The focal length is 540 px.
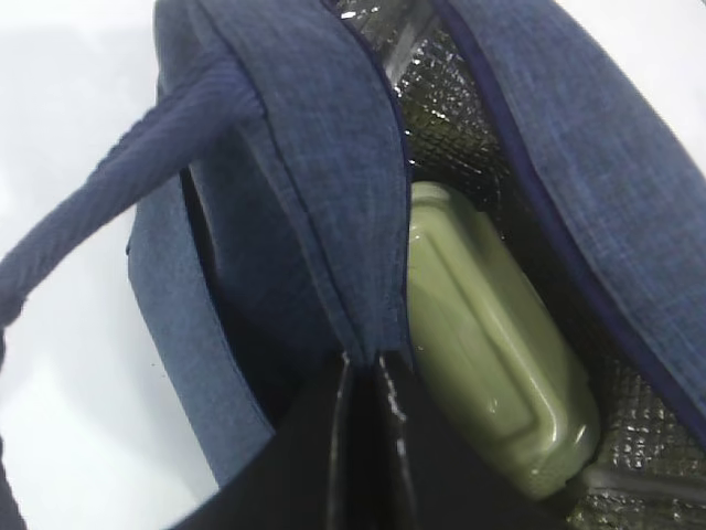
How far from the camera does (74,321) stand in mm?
250

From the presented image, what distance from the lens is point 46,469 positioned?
0.733 ft

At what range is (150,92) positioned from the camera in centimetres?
31.3

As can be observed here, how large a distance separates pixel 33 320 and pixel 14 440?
0.05 meters

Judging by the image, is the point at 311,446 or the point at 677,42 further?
the point at 677,42

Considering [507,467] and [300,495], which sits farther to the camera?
[507,467]

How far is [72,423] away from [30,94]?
0.577ft

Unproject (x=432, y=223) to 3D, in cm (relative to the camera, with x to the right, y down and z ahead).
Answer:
(3.1, -0.9, 20.7)

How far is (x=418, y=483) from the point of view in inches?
2.98

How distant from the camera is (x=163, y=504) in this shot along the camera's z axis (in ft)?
0.75

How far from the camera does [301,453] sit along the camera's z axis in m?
0.08

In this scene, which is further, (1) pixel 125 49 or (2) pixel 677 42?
(2) pixel 677 42

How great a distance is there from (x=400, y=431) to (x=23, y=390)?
0.677 ft

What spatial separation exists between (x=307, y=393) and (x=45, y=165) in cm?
23.7

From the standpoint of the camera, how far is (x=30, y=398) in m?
0.23

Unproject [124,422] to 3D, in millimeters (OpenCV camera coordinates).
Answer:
(-99, 76, 238)

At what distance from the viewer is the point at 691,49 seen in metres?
0.50
